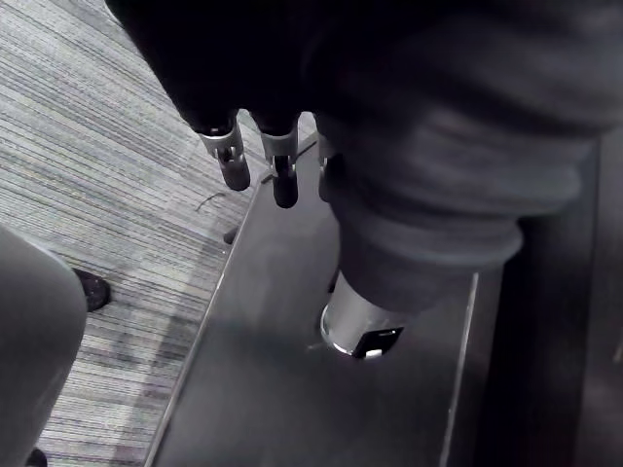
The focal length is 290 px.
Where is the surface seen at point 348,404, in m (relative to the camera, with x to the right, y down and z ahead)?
(0.013, 0.076, 0.140)

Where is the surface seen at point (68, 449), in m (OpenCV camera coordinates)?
(-0.398, 0.327, 0.461)

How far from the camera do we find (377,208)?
68mm

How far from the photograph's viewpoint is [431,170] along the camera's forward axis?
55mm

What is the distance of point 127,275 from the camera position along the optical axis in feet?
1.689

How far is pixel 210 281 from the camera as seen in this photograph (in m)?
0.588

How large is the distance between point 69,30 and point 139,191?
0.286 m

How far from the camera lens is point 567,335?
3.19 inches

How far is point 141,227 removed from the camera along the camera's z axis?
1.739 ft

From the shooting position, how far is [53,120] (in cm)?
47.5

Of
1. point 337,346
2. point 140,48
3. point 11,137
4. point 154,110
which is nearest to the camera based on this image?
point 140,48

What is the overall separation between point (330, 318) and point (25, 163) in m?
0.595

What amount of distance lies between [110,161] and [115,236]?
130mm

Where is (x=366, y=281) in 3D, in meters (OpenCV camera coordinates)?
(0.013, 0.011, 0.083)

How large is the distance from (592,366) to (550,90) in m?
0.071

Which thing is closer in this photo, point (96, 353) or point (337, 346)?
point (337, 346)

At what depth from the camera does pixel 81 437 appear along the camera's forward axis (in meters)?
0.470

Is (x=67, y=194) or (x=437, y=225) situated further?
(x=67, y=194)

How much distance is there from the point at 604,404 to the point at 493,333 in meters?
0.031

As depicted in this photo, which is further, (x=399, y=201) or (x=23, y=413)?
(x=23, y=413)

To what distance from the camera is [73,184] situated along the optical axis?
1.591ft

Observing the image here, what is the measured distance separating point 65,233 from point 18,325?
475 millimetres

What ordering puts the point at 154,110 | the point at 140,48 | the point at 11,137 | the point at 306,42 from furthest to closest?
the point at 154,110
the point at 11,137
the point at 140,48
the point at 306,42
